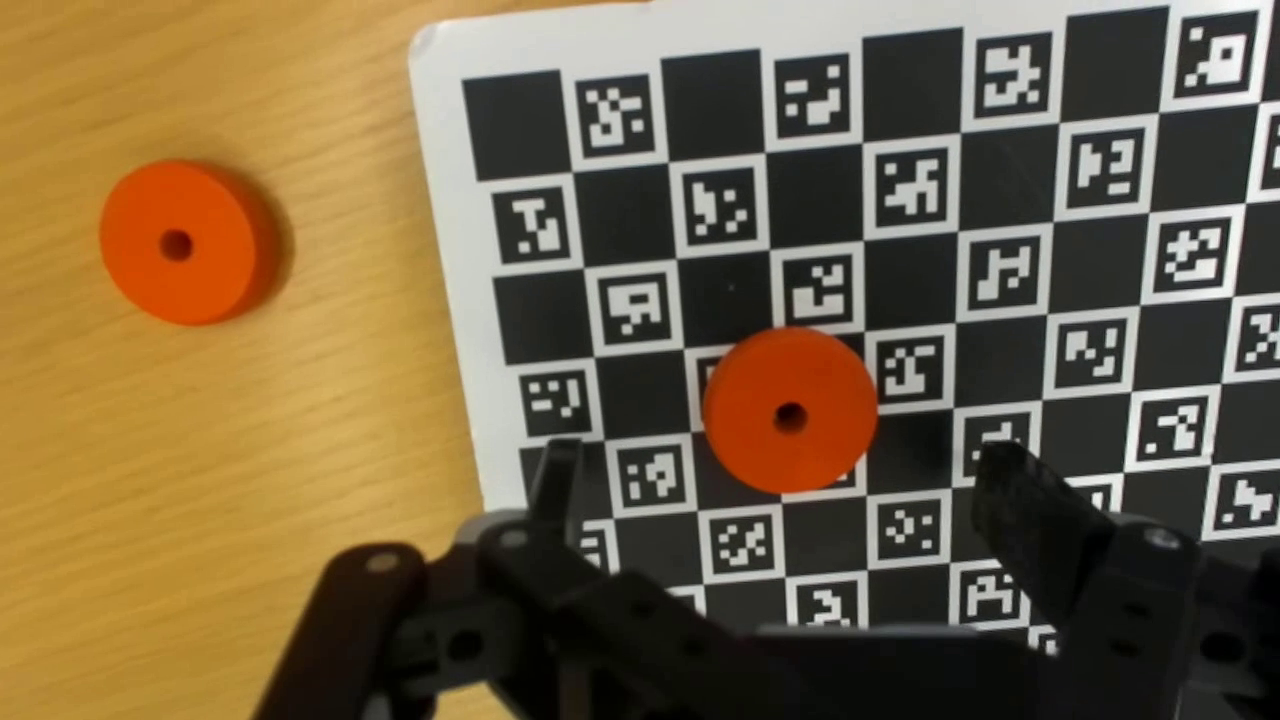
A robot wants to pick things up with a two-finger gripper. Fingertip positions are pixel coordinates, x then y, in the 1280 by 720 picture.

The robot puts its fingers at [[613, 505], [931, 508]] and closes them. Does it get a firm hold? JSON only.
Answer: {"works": false, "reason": "slips"}

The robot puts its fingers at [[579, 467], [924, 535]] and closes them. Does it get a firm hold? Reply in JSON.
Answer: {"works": false, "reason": "slips"}

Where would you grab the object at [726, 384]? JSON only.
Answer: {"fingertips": [[668, 462], [905, 336]]}

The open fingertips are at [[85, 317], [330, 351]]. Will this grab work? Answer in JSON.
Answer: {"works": false, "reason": "slips"}

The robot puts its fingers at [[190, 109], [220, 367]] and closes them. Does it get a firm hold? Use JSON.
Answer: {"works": true}

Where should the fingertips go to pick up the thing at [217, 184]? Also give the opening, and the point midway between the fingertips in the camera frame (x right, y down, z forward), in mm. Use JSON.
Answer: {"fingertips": [[177, 113], [226, 365]], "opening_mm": 59, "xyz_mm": [-104, -29, 174]}

